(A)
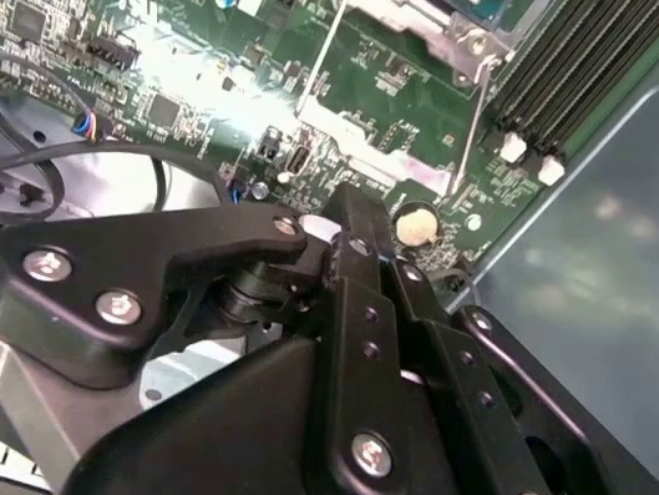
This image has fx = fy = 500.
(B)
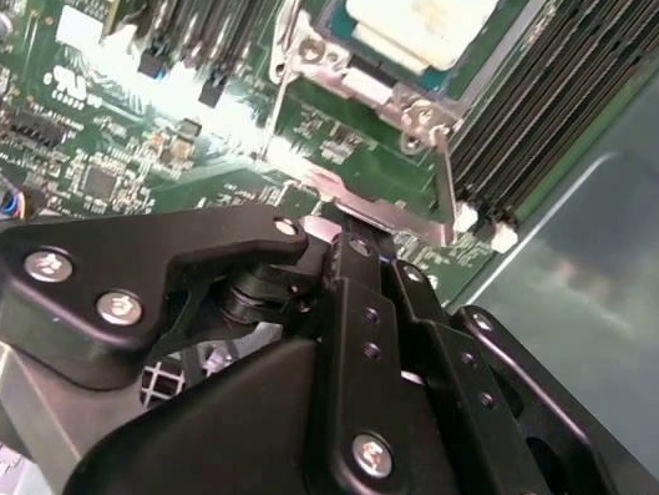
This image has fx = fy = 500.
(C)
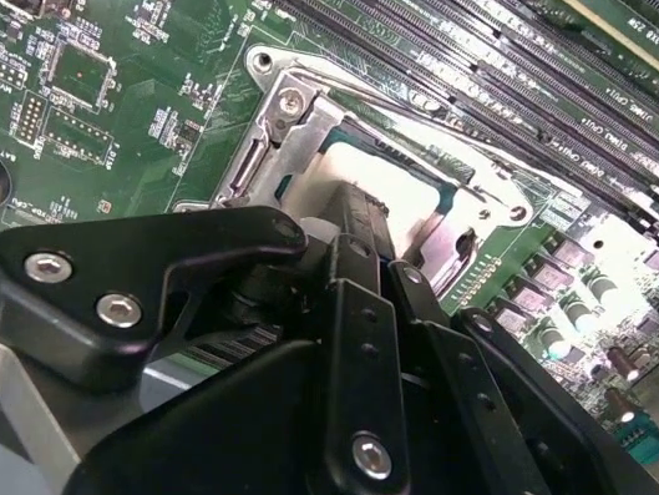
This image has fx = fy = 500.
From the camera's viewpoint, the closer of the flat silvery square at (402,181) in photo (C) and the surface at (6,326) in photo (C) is the surface at (6,326) in photo (C).
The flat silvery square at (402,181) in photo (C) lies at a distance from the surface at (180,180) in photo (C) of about 72 mm.
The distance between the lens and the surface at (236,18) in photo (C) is 136 mm.
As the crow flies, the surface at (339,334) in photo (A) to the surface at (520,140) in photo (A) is 145 mm.
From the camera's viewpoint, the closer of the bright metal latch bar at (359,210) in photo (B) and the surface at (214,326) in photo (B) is the surface at (214,326) in photo (B).
